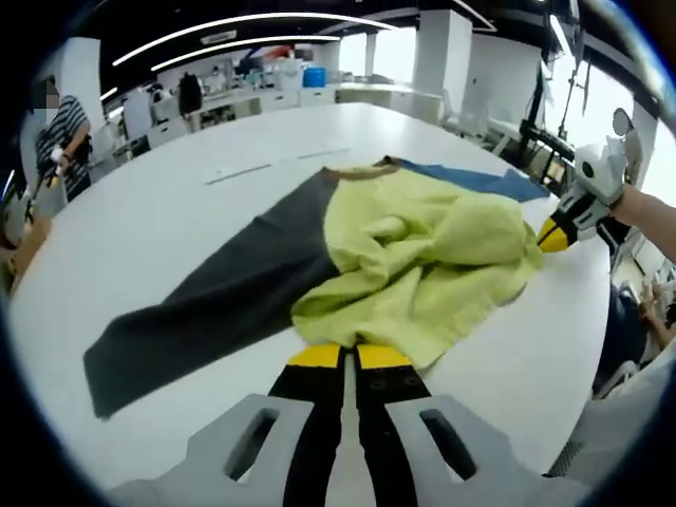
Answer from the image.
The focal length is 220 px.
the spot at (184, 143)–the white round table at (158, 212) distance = 479 mm
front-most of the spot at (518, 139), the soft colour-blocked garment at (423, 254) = the soft colour-blocked garment at (423, 254)
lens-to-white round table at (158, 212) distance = 263 mm
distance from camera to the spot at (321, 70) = 1825 mm
